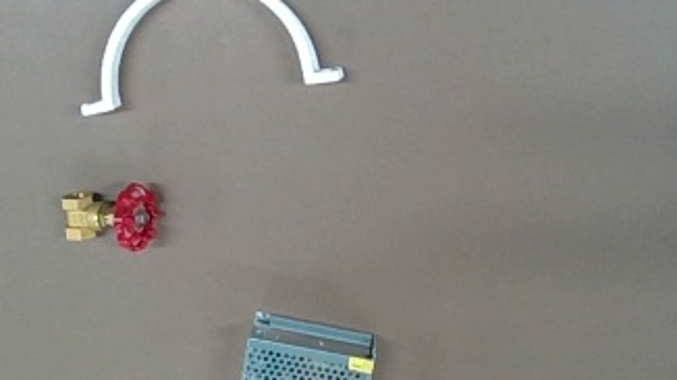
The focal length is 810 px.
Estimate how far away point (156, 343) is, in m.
0.668
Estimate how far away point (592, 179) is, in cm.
61.3
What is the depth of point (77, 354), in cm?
67.6
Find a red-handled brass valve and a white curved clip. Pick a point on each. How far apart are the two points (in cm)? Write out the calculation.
Red-handled brass valve: at (136, 212), depth ≈ 61.0 cm
White curved clip: at (314, 75), depth ≈ 59.2 cm
Gap across the image ≈ 16.9 cm
Depth gap = 61.0 − 59.2 = 1.8 cm
Distance = √(gap across the image² + depth gap²) = √(16.9² + 1.8²) = 17.0 cm
